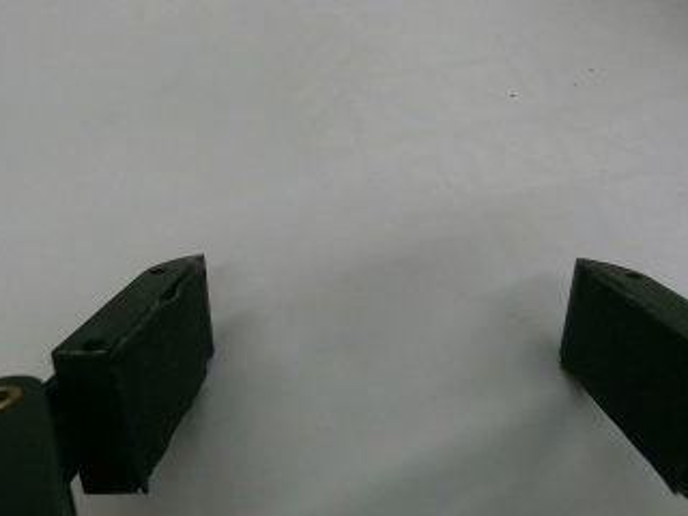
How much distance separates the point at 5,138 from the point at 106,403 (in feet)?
0.489

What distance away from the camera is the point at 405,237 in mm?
176

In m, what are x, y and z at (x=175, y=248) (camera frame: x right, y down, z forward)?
(-0.059, -0.003, 0.163)

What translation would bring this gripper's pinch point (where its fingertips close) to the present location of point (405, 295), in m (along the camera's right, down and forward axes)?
(0.012, 0.006, 0.049)

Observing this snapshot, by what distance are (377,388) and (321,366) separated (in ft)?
0.061

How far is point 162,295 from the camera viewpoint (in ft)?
0.310

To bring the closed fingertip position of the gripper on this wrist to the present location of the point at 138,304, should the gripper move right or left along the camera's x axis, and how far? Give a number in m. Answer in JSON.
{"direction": "left", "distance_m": 0.050}

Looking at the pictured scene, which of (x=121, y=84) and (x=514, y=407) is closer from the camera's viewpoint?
(x=514, y=407)

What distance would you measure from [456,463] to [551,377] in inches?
1.75

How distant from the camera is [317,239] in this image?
17.0 cm

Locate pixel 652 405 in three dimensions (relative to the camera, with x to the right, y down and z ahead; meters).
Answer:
(0.058, 0.028, 0.088)

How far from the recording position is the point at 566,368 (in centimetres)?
15.1

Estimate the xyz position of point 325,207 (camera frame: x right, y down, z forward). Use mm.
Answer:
(-7, -19, 179)

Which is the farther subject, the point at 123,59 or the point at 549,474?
the point at 123,59

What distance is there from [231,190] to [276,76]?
71mm

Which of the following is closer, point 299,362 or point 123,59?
point 299,362

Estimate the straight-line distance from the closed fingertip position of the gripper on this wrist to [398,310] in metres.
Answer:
0.048

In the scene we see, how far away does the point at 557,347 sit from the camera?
16.2cm

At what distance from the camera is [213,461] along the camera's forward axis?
12.9 centimetres

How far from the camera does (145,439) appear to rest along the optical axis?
0.088 metres

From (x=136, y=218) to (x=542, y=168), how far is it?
171 millimetres

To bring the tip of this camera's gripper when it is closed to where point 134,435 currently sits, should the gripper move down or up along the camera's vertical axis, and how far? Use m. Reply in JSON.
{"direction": "down", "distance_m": 0.025}

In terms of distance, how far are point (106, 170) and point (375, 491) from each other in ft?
0.482

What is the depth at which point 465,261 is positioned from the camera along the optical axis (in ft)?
0.571

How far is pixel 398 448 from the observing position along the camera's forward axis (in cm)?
13.6
